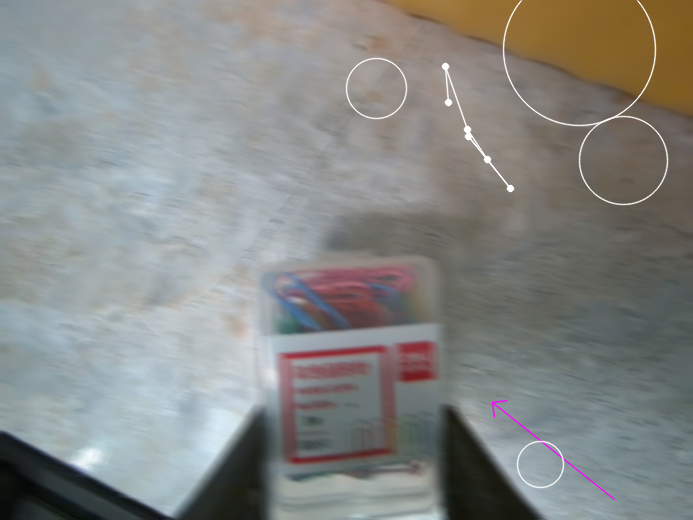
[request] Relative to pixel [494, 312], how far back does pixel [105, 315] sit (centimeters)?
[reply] roughly 2.0 cm
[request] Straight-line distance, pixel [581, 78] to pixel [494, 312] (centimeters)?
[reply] roughly 9.0 cm
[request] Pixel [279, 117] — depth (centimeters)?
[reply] roughly 12.3 cm
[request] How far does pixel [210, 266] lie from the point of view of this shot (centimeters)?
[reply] roughly 13.1 cm
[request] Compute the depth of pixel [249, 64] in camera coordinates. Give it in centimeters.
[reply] roughly 12.2 cm
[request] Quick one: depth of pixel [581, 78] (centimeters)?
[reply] roughly 10.9 cm
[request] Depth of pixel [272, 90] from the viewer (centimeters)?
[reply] roughly 12.2 cm
